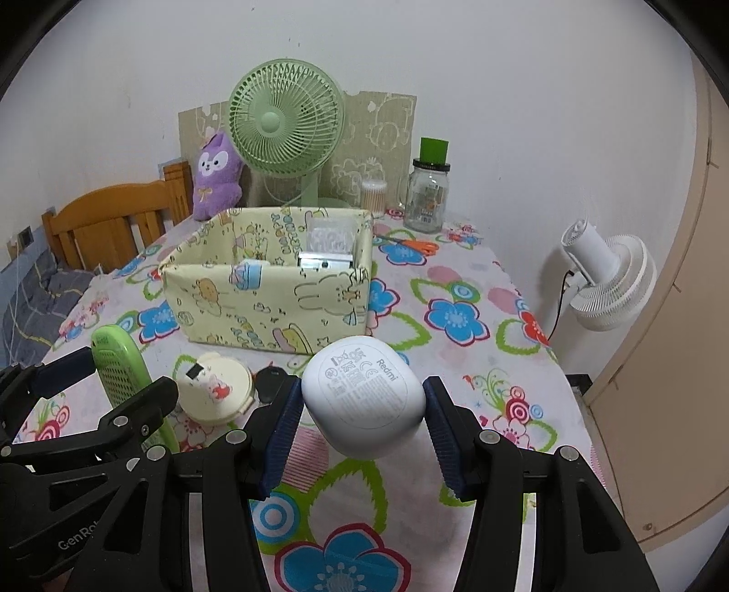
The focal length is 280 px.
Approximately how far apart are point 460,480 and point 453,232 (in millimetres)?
551

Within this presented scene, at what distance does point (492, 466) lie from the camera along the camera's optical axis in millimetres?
62

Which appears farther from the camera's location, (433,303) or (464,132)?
(464,132)

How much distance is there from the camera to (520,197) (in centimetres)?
59.1

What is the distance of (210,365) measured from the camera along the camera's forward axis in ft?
0.778

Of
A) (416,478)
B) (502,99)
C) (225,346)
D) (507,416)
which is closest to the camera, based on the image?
(416,478)

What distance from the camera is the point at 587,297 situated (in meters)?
0.532

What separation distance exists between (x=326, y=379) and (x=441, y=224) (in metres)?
0.494

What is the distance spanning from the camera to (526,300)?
78.1 centimetres

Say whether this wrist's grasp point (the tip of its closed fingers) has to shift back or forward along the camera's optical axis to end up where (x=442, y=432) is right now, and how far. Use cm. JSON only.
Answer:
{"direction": "back", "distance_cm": 4.3}

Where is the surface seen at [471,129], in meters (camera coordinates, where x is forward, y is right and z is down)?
(0.505, 0.248, -0.416)

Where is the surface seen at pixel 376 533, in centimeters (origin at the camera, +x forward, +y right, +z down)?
(14.4, 0.9, 14.8)

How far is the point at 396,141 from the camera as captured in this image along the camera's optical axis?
1.778ft

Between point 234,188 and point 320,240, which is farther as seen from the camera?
point 234,188

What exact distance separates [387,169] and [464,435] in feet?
2.054

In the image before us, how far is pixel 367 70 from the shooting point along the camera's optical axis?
438 mm

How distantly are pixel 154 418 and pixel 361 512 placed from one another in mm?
144

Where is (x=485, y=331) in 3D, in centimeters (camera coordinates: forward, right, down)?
(30.8, 14.4, 2.3)

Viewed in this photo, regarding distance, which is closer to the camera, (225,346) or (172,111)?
(225,346)

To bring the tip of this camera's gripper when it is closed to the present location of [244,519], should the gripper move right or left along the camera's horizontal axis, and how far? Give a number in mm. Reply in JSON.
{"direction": "left", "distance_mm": 27}

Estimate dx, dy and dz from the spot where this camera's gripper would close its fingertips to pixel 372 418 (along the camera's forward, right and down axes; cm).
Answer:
(-3.2, 0.3, 0.2)

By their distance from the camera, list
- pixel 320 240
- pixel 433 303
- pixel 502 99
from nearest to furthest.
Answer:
pixel 320 240 → pixel 433 303 → pixel 502 99

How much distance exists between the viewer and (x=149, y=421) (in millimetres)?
88

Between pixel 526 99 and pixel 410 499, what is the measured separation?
30.32 inches

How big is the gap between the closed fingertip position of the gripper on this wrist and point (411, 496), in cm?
10.7

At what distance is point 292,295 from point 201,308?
9.7 cm

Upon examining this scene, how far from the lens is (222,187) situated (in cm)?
51.8
